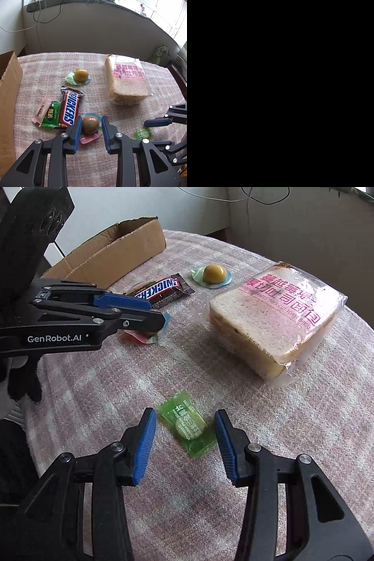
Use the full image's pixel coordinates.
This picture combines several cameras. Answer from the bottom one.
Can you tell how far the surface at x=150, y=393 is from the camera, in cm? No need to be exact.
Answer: 14 centimetres.
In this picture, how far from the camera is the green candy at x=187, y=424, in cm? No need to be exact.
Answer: 13 centimetres.
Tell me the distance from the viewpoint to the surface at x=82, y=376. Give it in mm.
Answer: 166 millimetres.
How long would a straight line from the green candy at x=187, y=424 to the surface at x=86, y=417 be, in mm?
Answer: 97 millimetres.
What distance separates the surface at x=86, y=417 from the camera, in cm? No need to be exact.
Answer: 14 centimetres.
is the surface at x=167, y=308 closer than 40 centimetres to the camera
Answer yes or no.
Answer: Yes.
